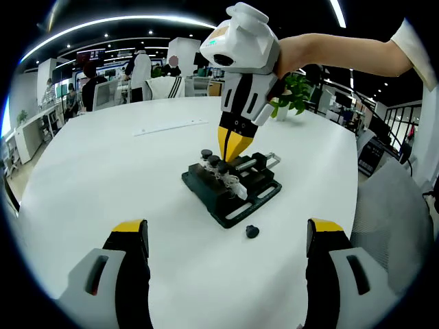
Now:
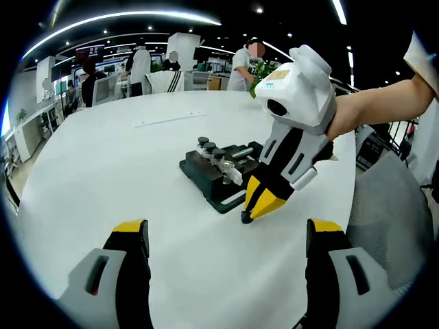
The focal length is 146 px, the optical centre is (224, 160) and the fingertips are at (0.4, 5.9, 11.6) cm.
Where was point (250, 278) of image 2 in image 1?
[250, 283]
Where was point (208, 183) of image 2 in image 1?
[212, 197]
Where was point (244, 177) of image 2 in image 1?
[249, 191]
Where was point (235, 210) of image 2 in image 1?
[240, 224]
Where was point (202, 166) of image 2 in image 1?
[205, 179]
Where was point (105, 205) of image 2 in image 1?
[105, 215]
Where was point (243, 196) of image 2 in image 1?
[248, 210]
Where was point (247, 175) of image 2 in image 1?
[251, 188]
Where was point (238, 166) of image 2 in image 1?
[243, 180]
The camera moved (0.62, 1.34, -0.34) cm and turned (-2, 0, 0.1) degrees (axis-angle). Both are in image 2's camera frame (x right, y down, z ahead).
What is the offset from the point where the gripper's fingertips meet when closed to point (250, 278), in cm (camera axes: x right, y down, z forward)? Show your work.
Same point in image 1: (250, 283)
Lens distortion: too large to triangulate
Estimated depth ≈ 12.3 cm
Right of the camera ≈ 2.9 cm
Down from the camera ≈ 13.5 cm
Offset = (right, down, depth) - fingertips = (2.9, 13.5, 12.3) - (0.4, 5.9, 11.6) = (2.5, 7.6, 0.7) cm
Between the fingers? no
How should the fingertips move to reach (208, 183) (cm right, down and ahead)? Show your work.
Same point in image 1: (212, 197)
Lens distortion: small
Corrected for the turn = (212, 197) rotated by (2, 0, -0.1) degrees = (212, 192)
Parallax in y = 192 - 183 = 9 px, too small to triangulate
Estimated depth ≈ 20.8 cm
Right of the camera ≈ -2.4 cm
Down from the camera ≈ 3.4 cm
Offset = (right, down, depth) - fingertips = (-2.4, 3.4, 20.8) - (0.4, 5.9, 11.6) = (-2.8, -2.5, 9.2) cm
Between the fingers? no
